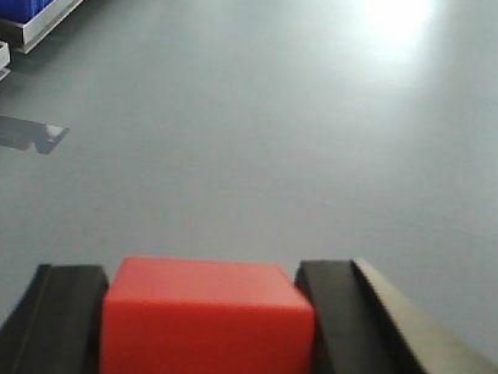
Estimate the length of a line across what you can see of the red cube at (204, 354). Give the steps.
Physical size: about 3.4 cm
Edges: (101, 354), (310, 354)
Apparent size = 310 - 101 = 209 px
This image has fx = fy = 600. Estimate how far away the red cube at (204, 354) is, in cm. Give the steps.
Depth = focal length * physical size / apparent size = 600 * 3.4 / 209 = 9.8 cm
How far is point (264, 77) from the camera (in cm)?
208.4
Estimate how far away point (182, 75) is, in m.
2.124
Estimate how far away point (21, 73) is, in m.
2.187
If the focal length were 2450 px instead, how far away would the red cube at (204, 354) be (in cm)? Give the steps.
Depth = focal length * physical size / apparent size = 2450 * 3.4 / 209 = 39.9 cm
